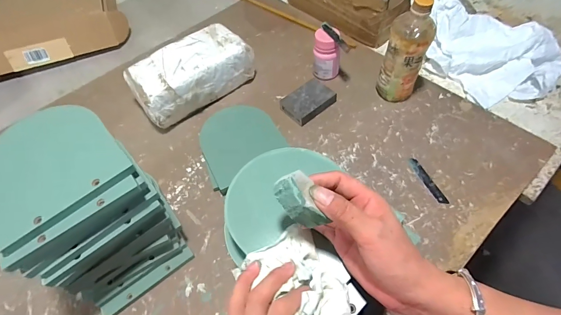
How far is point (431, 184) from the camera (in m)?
0.54
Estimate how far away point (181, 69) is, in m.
0.60
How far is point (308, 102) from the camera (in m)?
0.63
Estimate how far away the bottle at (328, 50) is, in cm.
66.5
